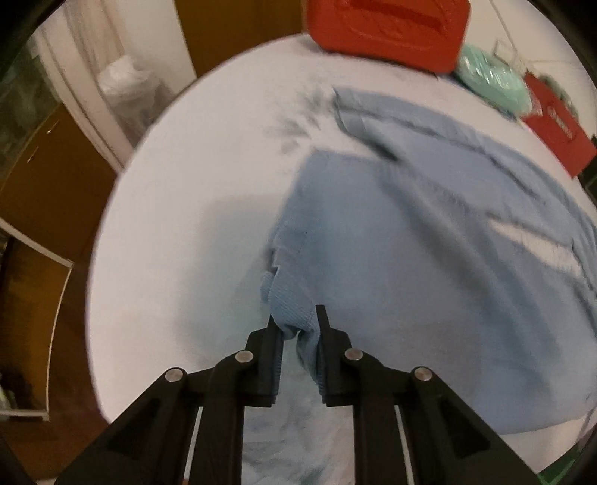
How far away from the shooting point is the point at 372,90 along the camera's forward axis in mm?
258

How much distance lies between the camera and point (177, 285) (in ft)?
0.550

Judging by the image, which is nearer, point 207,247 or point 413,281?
point 413,281

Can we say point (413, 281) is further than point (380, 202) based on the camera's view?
No

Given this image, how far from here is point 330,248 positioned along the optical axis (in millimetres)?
165

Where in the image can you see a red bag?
(388, 30)

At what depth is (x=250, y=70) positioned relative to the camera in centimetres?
29.1

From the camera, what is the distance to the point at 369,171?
0.624 feet

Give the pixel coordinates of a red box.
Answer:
[559, 127]

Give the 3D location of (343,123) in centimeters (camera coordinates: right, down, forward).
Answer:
(5.4, -14.5, 22.5)

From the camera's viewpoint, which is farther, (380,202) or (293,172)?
(293,172)

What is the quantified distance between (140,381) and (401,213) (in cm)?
25.9

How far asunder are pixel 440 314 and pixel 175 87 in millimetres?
1402

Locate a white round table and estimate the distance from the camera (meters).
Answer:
[179, 208], 0.194 meters

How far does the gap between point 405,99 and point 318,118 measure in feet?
0.506

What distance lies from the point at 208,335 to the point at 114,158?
139.6 cm

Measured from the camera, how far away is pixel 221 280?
168 millimetres

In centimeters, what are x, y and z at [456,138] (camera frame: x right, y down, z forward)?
(20.7, -14.8, 21.5)

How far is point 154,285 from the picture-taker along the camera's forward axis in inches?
6.63

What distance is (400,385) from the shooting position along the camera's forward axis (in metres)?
0.064
